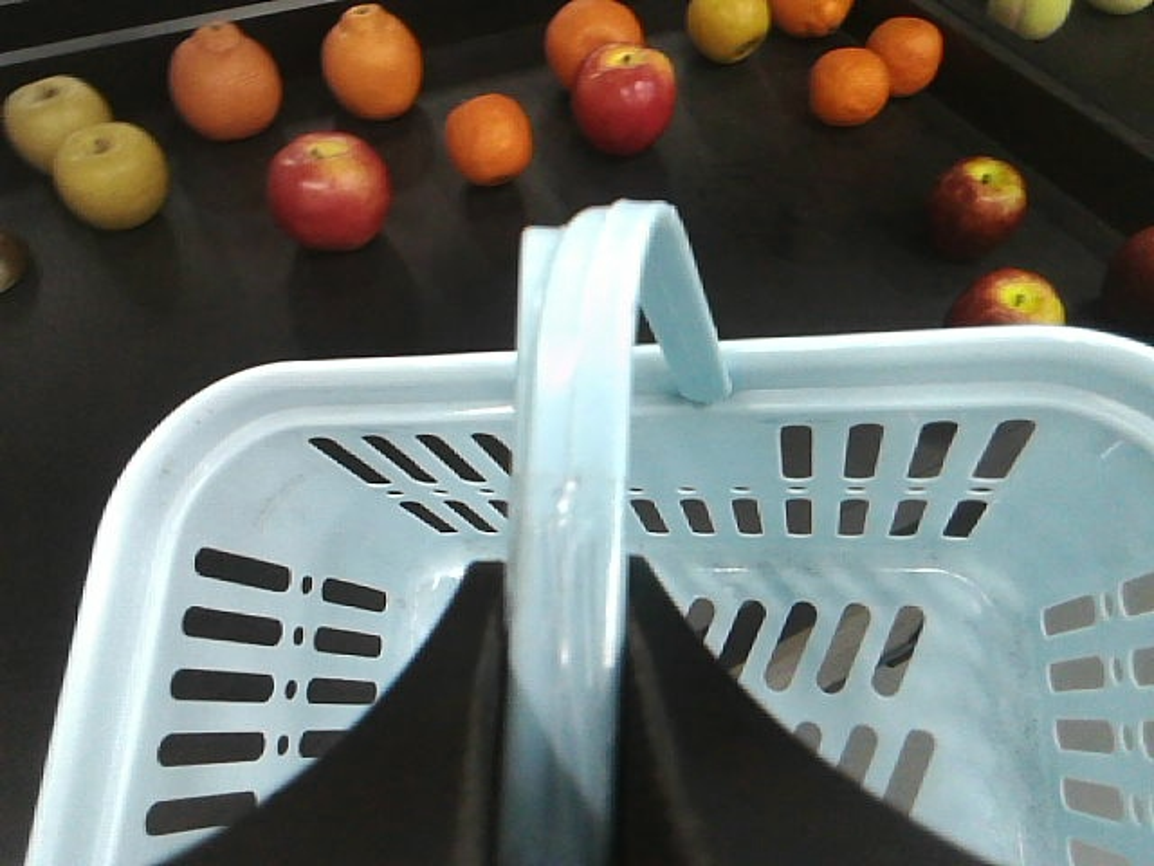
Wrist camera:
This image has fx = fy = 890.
Q: If the robot picked up the apple, would it need to carry it left or right to reach the lemon?
A: right
Q: Someone wants to drag the basket handle to the apple. Do they drag it right or left in the picture?
A: left
Q: Does the apple measure wider than 20 cm?
A: no
Q: Which vertical direction in the frame gets the basket handle over to the lemon?
A: up
Q: If someone dragged the basket handle to the lemon, would that drag bring the object closer to the camera or farther from it?
A: farther
Q: The apple is the target. Does the basket handle need to go farther from the camera or closer to it to reach it? Answer with one word.
A: farther
